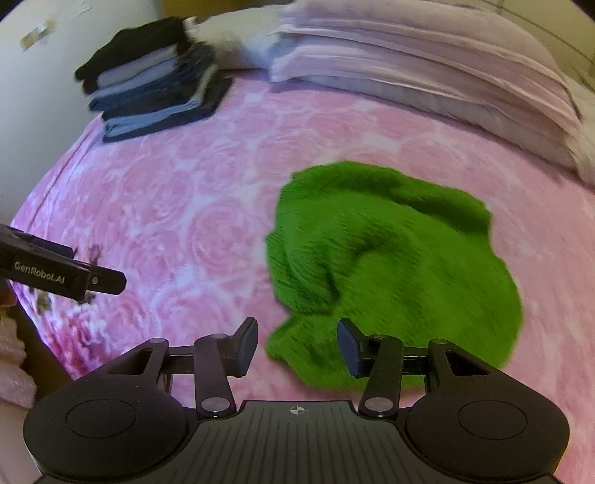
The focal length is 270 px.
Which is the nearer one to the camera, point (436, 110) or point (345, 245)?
point (345, 245)

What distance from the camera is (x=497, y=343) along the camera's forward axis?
0.247m

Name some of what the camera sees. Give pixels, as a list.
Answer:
- green sweater [391, 268]

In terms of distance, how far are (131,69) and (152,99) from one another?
0.323 feet

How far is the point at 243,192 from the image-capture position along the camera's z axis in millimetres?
439

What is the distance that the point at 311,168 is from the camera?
417 millimetres

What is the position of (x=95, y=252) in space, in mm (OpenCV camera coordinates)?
(-334, 6, 394)

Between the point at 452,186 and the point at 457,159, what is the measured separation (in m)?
0.087

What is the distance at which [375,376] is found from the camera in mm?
66

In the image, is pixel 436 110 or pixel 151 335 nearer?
pixel 151 335

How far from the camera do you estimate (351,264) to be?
27.1 cm

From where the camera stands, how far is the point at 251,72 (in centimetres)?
69.9

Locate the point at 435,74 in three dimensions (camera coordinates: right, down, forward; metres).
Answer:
(0.316, -0.366, 0.416)

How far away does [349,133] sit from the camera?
495 millimetres

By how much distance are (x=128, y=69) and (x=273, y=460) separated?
70.1 centimetres

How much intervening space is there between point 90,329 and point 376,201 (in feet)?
1.518

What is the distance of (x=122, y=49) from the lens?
0.403m

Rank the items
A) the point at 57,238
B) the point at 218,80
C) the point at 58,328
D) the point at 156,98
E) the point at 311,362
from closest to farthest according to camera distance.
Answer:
1. the point at 311,362
2. the point at 58,328
3. the point at 57,238
4. the point at 156,98
5. the point at 218,80
